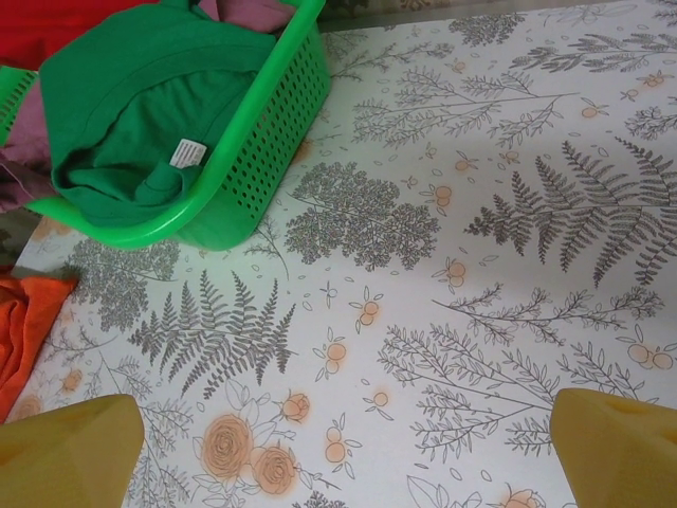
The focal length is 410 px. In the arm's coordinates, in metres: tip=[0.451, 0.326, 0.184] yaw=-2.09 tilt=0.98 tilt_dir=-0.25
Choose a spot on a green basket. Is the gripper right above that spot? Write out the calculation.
Green basket: at (222, 211)
Going straight down, the gripper lands at: (456, 443)
Error right in the picture: about -0.130 m
Error up in the picture: about 0.150 m
Picture right, in the arm's axes = (cos(yaw), sin(yaw)) = (cos(-2.09), sin(-2.09)) = (-0.496, -0.868)
Picture up, in the arm's axes = (-sin(yaw), cos(yaw)) = (0.868, -0.496)
Move = error right * picture right + error up * picture up = -0.130 * (-0.496, -0.868) + 0.150 * (0.868, -0.496) = (0.195, 0.038) m
Target = tip + move = (0.451, 0.326) + (0.195, 0.038) = (0.646, 0.364) m
Distance to move = sqrt(0.195^2 + 0.038^2) = 0.199 m
Lined up (within 0.02 m)? 0.199 >= 0.02, so no
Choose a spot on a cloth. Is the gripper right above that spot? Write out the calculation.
Cloth: at (32, 302)
Going straight down, the gripper lands at: (456, 443)
Error right in the picture: about -0.357 m
Error up in the picture: about 0.129 m
Picture right, in the arm's axes = (cos(yaw), sin(yaw)) = (cos(-2.09), sin(-2.09)) = (-0.496, -0.868)
Picture up, in the arm's axes = (-sin(yaw), cos(yaw)) = (0.868, -0.496)
Move = error right * picture right + error up * picture up = -0.357 * (-0.496, -0.868) + 0.129 * (0.868, -0.496) = (0.289, 0.246) m
Target = tip + move = (0.451, 0.326) + (0.289, 0.246) = (0.740, 0.572) m
Distance to move = sqrt(0.289^2 + 0.246^2) = 0.380 m
Lined up (within 0.02 m)? 0.380 >= 0.02, so no
